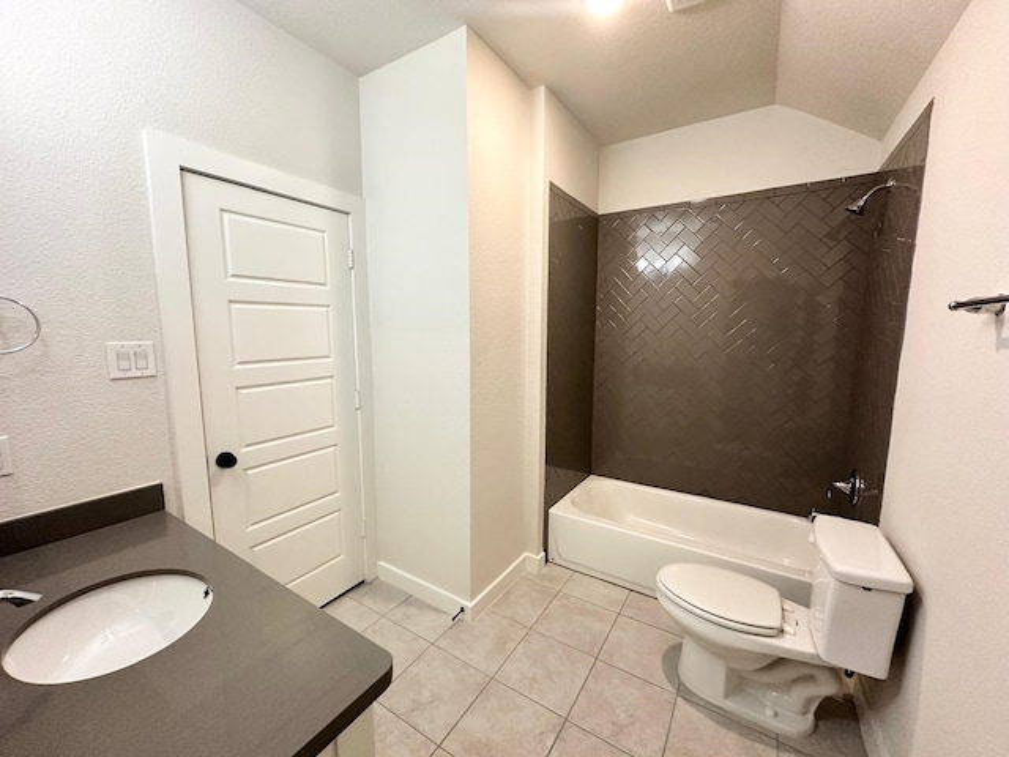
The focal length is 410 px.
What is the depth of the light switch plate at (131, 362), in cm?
133.8
